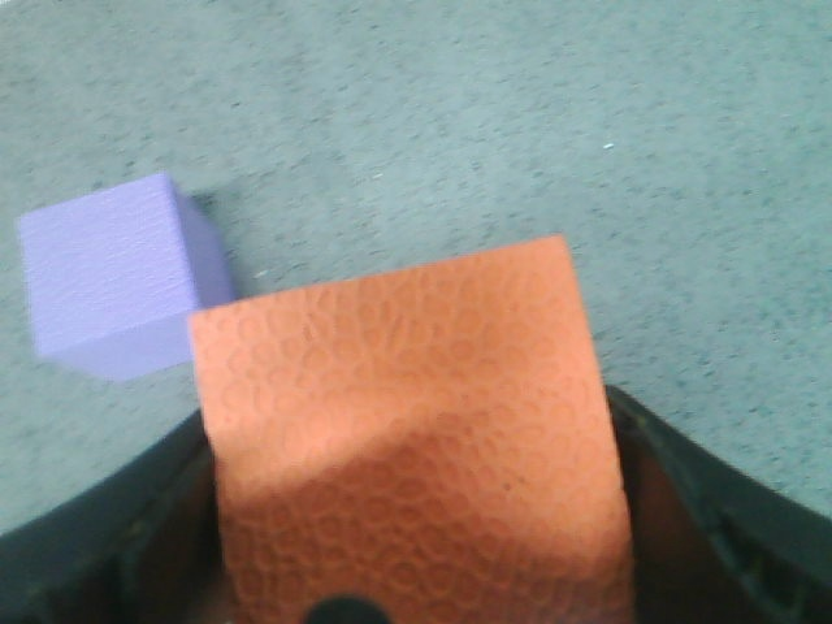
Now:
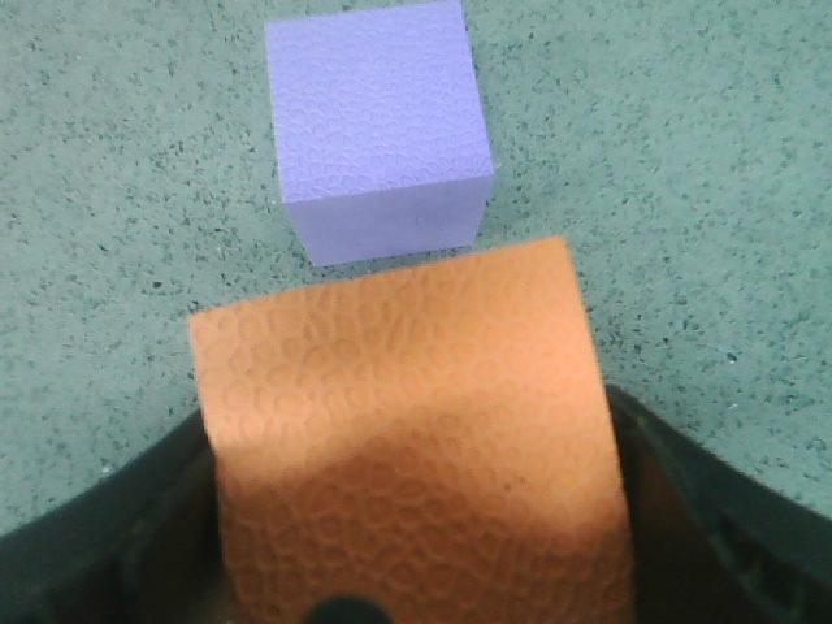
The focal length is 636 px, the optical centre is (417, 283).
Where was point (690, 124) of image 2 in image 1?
[411, 215]
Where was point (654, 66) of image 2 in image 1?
[380, 172]
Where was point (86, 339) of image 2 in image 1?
out of view
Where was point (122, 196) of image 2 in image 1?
out of view
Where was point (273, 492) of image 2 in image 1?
moved
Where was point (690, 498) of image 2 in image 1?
on the gripper
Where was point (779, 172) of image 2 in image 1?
[482, 243]
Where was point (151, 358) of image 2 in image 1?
out of view
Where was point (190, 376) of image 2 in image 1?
[20, 492]
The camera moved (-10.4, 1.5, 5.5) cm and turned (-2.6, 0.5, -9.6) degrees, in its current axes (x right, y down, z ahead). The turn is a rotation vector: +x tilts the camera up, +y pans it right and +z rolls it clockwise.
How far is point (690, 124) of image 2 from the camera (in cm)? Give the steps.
Same point in image 1: (411, 215)
Lens distortion: small
With the camera's turn undone = (411, 215) rotated by (2.6, -0.5, 9.6) degrees = (419, 185)
Disparity in x = 419 - 690 = -271 px
Pixels from centre = 419 - 417 = 2 px
Depth = (focal length × move right - pixels from centre × move ahead) / disparity = (636 × (-10.4) - 2 × 5.5) / (-271) = (-6614.4 - 11) / (-271) = -6625.4 / (-271) = 24.4 cm
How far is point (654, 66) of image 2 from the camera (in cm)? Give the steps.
Same point in image 1: (380, 172)
Lens distortion: small
With the camera's turn undone = (380, 172) rotated by (2.6, -0.5, 9.6) degrees = (396, 137)
Disparity in x = 396 - 654 = -258 px
Pixels from centre = 396 - 417 = -21 px
Depth = (focal length × move right - pixels from centre × move ahead) / disparity = (636 × (-10.4) - (-21) × 5.5) / (-258) = (-6614.4 - (-115.5)) / (-258) = -6498.9 / (-258) = 25.2 cm
